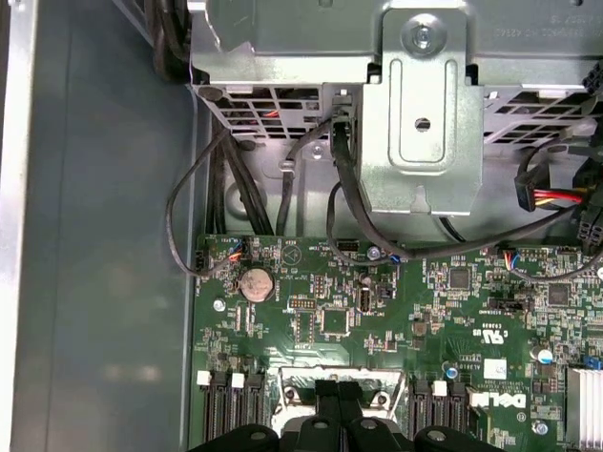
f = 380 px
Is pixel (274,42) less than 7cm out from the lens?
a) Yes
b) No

b

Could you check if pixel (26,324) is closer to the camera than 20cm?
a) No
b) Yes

b

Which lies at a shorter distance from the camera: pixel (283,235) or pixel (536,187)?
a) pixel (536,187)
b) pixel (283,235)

a

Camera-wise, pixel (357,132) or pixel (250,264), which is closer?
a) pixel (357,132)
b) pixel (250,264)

a

